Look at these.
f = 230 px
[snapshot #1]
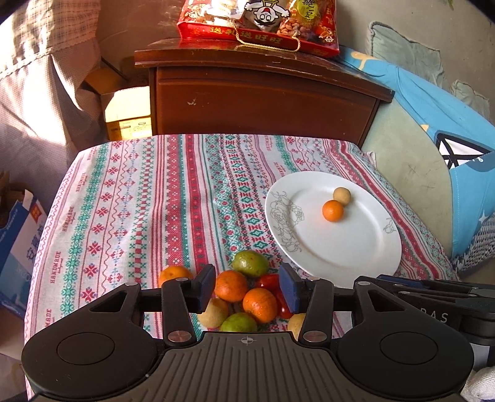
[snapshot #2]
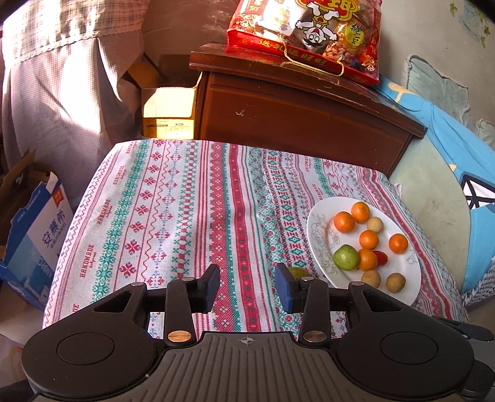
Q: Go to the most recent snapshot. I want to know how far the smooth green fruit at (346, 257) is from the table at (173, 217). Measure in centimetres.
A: 21.4 cm
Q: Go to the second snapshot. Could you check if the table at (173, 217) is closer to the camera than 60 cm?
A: yep
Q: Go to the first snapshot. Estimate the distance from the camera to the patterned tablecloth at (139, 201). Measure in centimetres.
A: 27.8 cm
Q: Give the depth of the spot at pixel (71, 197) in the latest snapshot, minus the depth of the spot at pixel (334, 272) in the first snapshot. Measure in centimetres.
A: 20.8 cm
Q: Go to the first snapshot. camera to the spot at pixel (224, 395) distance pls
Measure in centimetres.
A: 3.9 cm
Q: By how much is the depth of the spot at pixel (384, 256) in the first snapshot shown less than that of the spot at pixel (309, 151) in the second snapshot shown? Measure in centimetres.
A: 16.6 cm
